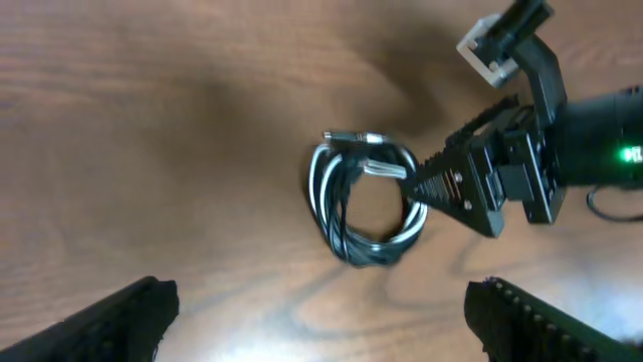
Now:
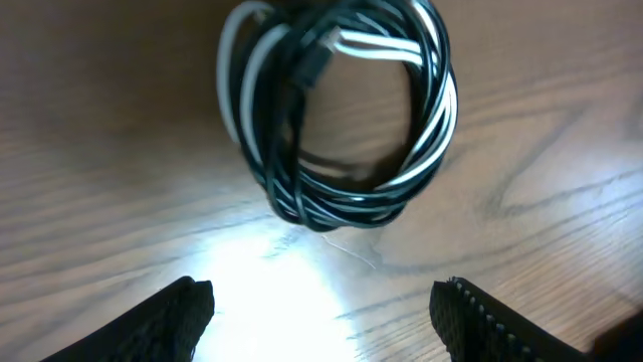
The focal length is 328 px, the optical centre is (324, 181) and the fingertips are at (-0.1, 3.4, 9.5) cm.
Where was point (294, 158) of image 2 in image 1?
[343, 223]
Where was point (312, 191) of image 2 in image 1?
[352, 240]
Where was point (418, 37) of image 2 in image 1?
[404, 165]
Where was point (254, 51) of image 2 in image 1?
[327, 167]
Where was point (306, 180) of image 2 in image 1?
[349, 234]
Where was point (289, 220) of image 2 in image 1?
[338, 256]
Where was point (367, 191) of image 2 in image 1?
[380, 245]
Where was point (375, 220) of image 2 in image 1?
[386, 263]
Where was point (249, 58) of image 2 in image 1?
[324, 171]
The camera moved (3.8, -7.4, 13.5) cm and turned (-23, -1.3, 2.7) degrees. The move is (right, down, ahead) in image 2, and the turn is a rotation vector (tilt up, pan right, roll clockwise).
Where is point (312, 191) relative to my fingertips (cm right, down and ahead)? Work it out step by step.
In image 1: (352, 240)
Lens distortion: small
Without the rotation = (352, 240) rotated by (23, 1.3, -2.7) degrees = (360, 105)
Shift in y = 105 − 191 = -86 px
Pixels from centre = 105 − 181 = -76 px
Depth = (focal length × move down − pixels from centre × move ahead) ÷ shift = (328 × (-7.4) − (-76) × 13.5) ÷ (-86) = (-2427.2 − (-1026)) ÷ (-86) = -1401.2 ÷ (-86) = 16.3 cm
Right of the camera = (x − centre x) × depth ÷ focal length = (312 − 324) × 16.3 ÷ 328 = -0.6 cm
Down from the camera = (y − centre y) × depth ÷ focal length = (191 − 181) × 16.3 ÷ 328 = 0.5 cm
Offset = (right, down, depth) − fingertips = (-0.6, 0.5, 16.3) − (-0.1, 3.4, 9.5) = (-0.5, -2.9, 6.8) cm
Between the fingers? no
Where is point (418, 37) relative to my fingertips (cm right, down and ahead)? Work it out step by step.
In image 1: (404, 165)
Lens distortion: small, but the point shifts too little to triangulate reliably
Estimated depth ≈ 16.9 cm
Right of the camera = (x − centre x) × depth ÷ focal length = (418 − 324) × 16.9 ÷ 328 = 4.8 cm
Down from the camera = (y − centre y) × depth ÷ focal length = (37 − 181) × 16.9 ÷ 328 = -7.4 cm
Offset = (right, down, depth) − fingertips = (4.8, -7.4, 16.9) − (-0.1, 3.4, 9.5) = (4.9, -10.8, 7.4) cm
Between the fingers? no
